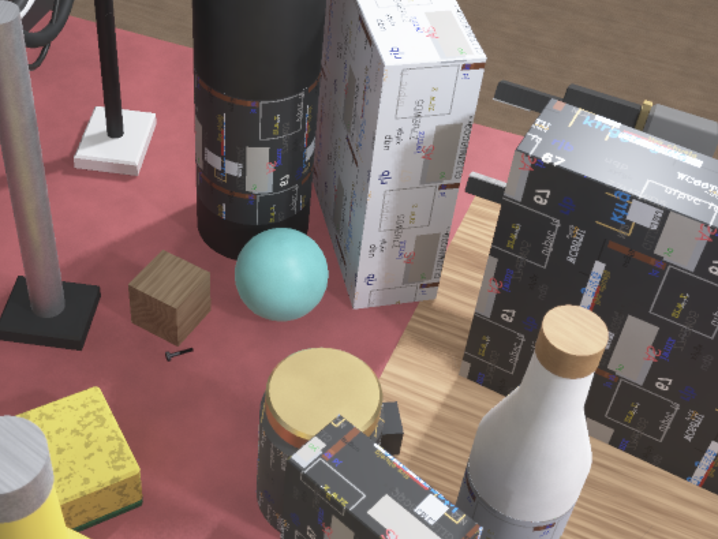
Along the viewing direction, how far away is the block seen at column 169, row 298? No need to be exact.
29 in.
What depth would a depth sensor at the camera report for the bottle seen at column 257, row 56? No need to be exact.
27 in.
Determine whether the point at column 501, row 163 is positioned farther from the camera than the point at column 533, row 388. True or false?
True.
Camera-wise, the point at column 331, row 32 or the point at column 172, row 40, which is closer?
The point at column 331, row 32.
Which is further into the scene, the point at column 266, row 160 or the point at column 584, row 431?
The point at column 266, row 160.
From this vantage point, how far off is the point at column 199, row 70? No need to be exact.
29 in.
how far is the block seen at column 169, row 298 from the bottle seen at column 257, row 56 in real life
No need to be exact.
7 in.
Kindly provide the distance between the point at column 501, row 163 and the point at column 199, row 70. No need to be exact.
12 in.
